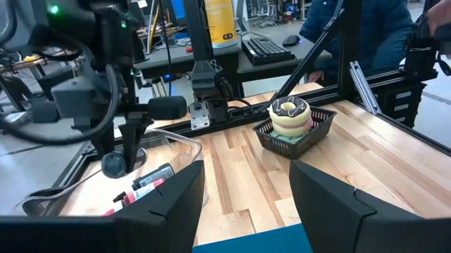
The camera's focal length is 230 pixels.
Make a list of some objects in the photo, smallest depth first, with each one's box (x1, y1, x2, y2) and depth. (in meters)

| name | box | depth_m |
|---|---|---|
| donut plush toy | [268, 96, 313, 137] | 0.443 |
| black plastic basket | [253, 107, 337, 160] | 0.514 |
| yellow wipes canister | [204, 0, 237, 48] | 0.783 |
| black keyboard | [242, 37, 295, 65] | 0.910 |
| black computer mouse | [283, 35, 300, 47] | 1.042 |

